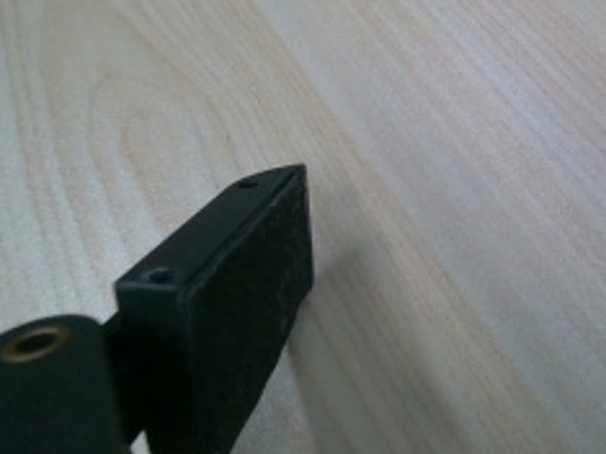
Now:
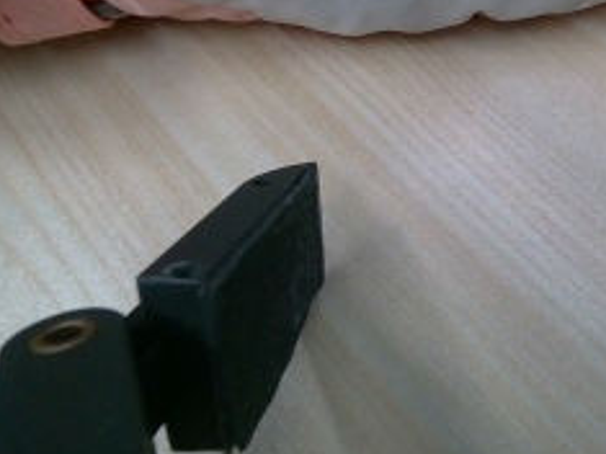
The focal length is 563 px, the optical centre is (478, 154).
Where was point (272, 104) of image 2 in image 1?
[584, 272]
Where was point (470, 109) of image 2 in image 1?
moved
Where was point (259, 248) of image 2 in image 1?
on the gripper
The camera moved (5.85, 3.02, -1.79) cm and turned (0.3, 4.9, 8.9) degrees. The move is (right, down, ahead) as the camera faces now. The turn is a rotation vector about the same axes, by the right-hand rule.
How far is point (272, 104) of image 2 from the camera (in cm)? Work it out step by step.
Match in image 1: (584, 272)
Lens distortion: small
Corrected for the turn = (584, 272) rotated by (-0.3, -4.9, -8.9) degrees = (552, 260)
Shift in x = 552 − 272 = 280 px
Pixels from centre = 552 − 478 = 74 px
Depth = (focal length × move right − pixels from centre × move ahead) / shift = (563 × 5.85 − 74 × (-1.79)) / 280 = (3293.55 − (-132.46)) / 280 = 3426.01 / 280 = 12.2 cm
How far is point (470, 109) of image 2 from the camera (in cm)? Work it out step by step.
Match in image 1: it moved, so can't triangulate
Depth by eye ≈ 12.1 cm
